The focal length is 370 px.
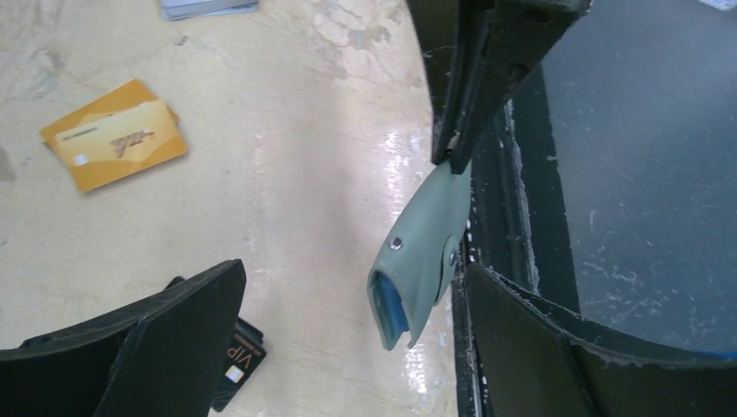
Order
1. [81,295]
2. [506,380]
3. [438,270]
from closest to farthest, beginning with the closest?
[506,380] → [438,270] → [81,295]

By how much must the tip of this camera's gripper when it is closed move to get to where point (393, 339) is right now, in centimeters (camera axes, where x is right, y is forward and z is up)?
(1.8, 4.6, -4.2)

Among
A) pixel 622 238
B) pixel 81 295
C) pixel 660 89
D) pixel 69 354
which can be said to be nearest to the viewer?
pixel 69 354

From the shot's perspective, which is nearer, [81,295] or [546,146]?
[81,295]

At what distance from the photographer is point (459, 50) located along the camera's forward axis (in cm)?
13.8

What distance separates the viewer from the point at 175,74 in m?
0.339

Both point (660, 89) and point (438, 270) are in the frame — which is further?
point (660, 89)

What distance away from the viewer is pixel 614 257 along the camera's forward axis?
0.386 meters

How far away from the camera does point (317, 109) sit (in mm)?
361

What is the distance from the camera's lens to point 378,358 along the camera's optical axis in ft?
1.050

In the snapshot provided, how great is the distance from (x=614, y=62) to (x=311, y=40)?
36.6 cm

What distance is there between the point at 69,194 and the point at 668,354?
1.247 ft

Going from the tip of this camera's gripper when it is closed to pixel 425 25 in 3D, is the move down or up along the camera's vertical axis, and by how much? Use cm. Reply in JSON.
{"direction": "up", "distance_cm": 9.5}

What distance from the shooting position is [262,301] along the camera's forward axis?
310 millimetres

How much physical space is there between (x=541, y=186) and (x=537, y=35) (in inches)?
11.74

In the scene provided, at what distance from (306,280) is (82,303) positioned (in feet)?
0.555

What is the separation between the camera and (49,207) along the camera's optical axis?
29.2 centimetres

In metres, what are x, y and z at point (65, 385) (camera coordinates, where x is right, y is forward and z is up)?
(-0.051, 0.061, -0.029)

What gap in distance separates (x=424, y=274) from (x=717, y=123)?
1.692 ft

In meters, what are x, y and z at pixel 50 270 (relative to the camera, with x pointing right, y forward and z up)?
(-0.247, 0.282, -0.045)

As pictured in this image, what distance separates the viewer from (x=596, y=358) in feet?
0.210

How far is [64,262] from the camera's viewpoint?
285 millimetres

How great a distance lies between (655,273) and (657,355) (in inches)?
16.15

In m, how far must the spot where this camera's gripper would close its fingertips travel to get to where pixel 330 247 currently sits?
0.188

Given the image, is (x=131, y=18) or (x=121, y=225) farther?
(x=131, y=18)

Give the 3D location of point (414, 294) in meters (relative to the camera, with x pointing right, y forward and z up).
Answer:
(0.019, 0.176, -0.039)

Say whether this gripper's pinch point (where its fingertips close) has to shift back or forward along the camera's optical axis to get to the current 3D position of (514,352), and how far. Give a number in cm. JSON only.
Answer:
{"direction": "back", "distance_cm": 5.0}
